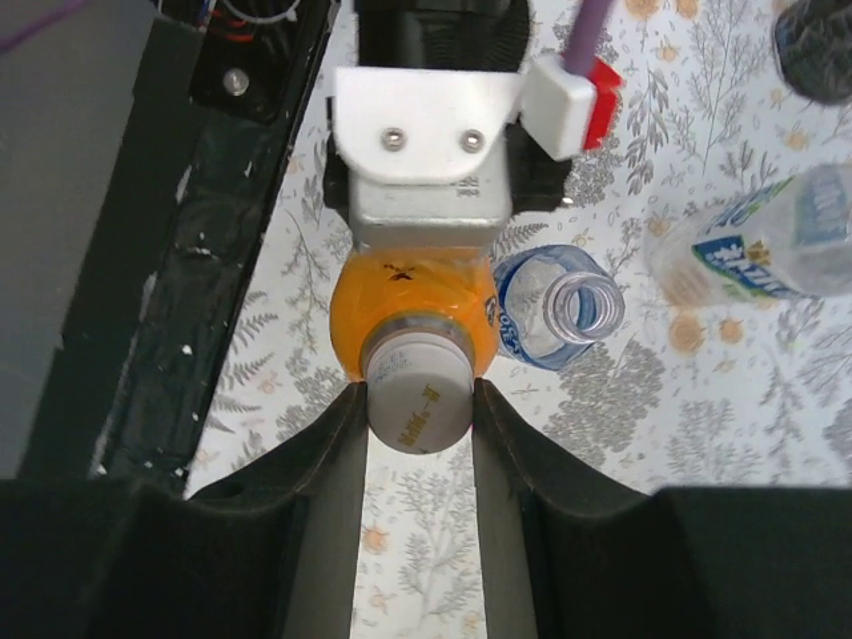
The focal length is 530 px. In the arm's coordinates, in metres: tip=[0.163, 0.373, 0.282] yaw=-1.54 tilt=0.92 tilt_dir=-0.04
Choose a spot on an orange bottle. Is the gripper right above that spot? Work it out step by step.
Orange bottle: at (413, 309)
Where the gripper would land: (421, 392)
Offset right in the image ≈ -0.002 m
Offset up in the image ≈ 0.024 m
Image right, in the arm's axes = (cos(yaw), sin(yaw)) = (cos(-1.54), sin(-1.54)) = (0.031, -1.000)
Image up, in the arm's axes = (-sin(yaw), cos(yaw)) = (1.000, 0.031)
Move = offset right × image right + offset up × image up = -0.002 × (0.031, -1.000) + 0.024 × (1.000, 0.031) = (0.024, 0.003) m
New position = tip + move = (0.163, 0.373) + (0.024, 0.003) = (0.187, 0.376) m
Length of the move = √(0.024² + 0.003²) = 0.024 m
Lined up (within 0.02 m)? 0.024 ≥ 0.02, so no
